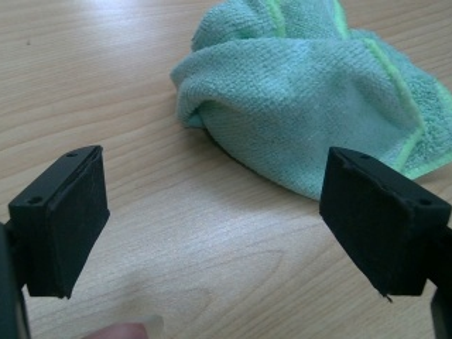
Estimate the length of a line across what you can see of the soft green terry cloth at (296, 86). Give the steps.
True size ≈ 14.1 cm
Opposite edges: (200, 22), (426, 173)
Size in the image = √((426 − 200)² + (173 − 22)²) = 272 px
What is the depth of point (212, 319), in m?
0.127
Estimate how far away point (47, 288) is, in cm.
7.4
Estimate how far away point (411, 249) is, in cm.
7.1
